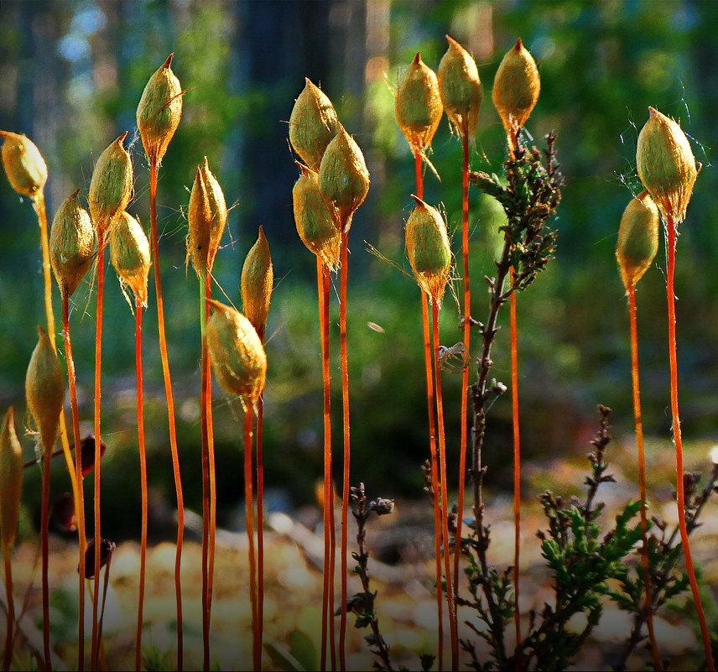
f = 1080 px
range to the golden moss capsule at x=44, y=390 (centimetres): 8.3
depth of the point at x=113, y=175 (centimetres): 8.5
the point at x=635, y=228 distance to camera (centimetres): 9.0
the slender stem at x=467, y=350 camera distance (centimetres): 9.2
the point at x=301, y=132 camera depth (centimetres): 8.7
